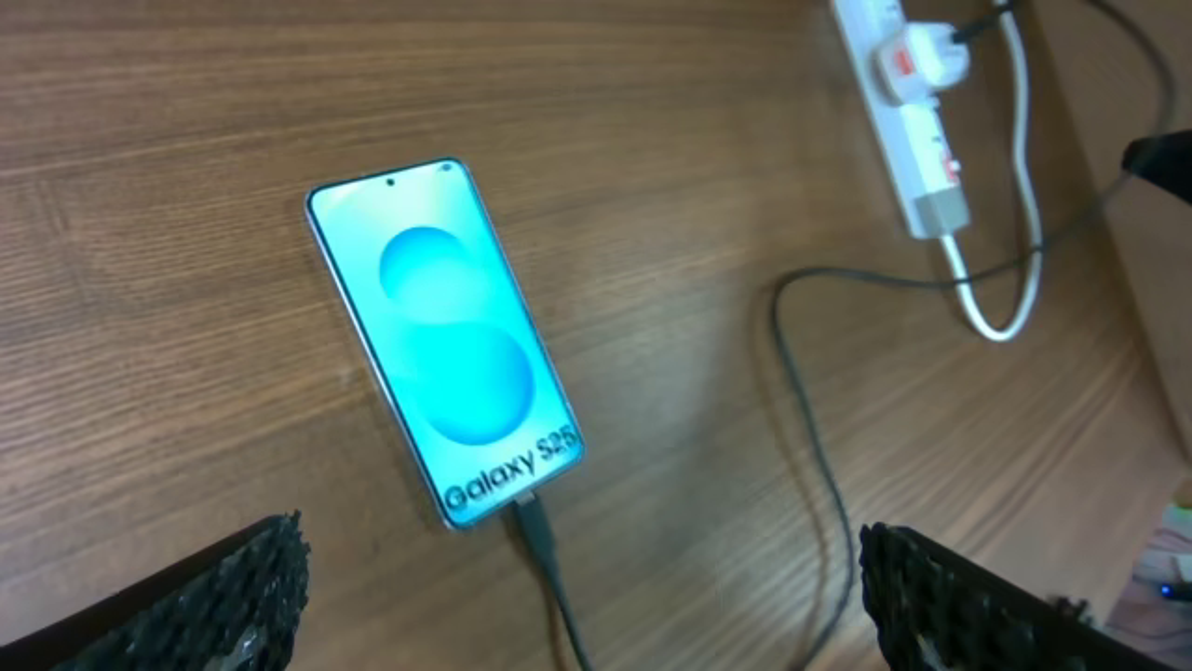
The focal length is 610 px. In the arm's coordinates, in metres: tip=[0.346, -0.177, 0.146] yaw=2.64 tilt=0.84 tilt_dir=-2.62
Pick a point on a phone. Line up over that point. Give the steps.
Phone: at (399, 220)
Going straight down, the gripper lands at: (381, 507)
Offset right in the image ≈ -0.005 m (measured in the arm's xy plane; from this camera angle, the point appears right of the landing spot)
Offset up in the image ≈ 0.113 m
Image right, in the arm's axes = (cos(yaw), sin(yaw)) = (cos(2.64), sin(2.64)) = (-0.877, 0.481)
Image up, in the arm's axes = (-sin(yaw), cos(yaw)) = (-0.481, -0.877)
Move = offset right × image right + offset up × image up = -0.005 × (-0.877, 0.481) + 0.113 × (-0.481, -0.877) = (-0.050, -0.102) m
New position = tip + move = (0.346, -0.177) + (-0.050, -0.102) = (0.296, -0.279) m
Distance to move = √((-0.050)² + (-0.102)²) = 0.114 m
Lined up already (within 0.02 m)? 0.114 ≥ 0.02, so no
